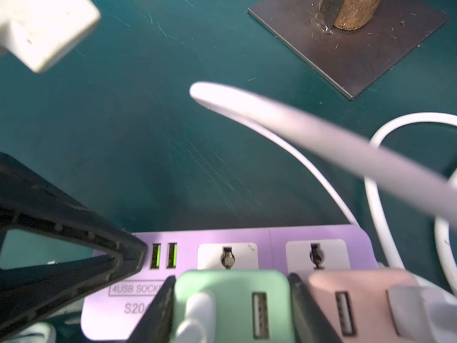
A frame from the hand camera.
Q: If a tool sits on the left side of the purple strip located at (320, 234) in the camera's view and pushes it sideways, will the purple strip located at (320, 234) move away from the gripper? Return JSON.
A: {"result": "yes"}
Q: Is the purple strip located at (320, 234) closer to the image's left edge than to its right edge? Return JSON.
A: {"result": "no"}
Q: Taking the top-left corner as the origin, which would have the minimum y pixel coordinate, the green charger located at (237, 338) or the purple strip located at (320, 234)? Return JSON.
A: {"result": "the purple strip"}
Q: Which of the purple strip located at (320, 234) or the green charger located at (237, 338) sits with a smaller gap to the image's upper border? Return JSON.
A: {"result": "the purple strip"}
